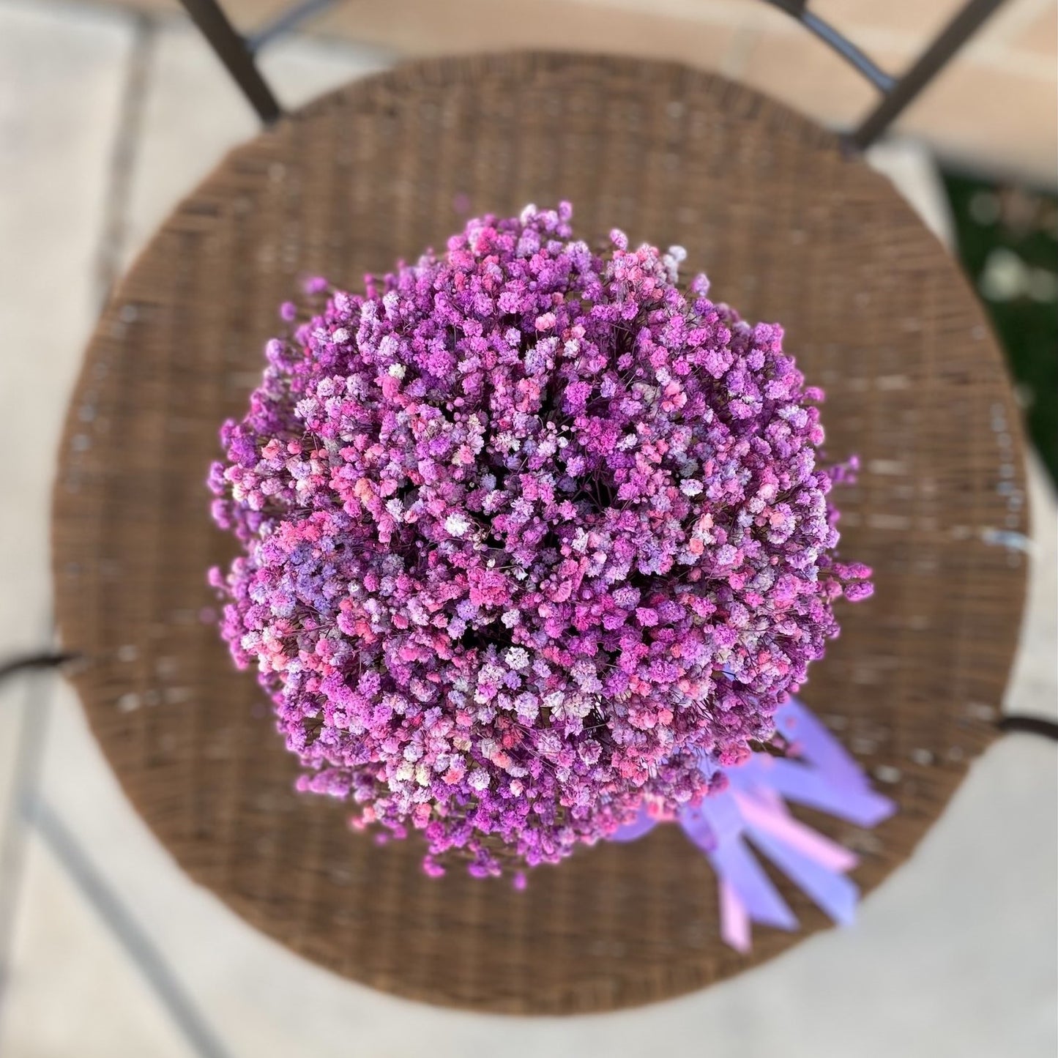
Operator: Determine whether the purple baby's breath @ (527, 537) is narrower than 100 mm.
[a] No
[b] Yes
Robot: a
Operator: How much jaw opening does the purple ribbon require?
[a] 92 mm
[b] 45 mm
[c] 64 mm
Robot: a
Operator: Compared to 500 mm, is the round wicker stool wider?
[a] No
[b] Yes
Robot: a
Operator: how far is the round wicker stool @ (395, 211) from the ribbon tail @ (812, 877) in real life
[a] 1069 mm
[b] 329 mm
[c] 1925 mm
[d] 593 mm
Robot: b
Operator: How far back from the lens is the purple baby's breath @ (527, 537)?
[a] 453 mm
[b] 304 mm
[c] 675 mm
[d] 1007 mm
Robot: a
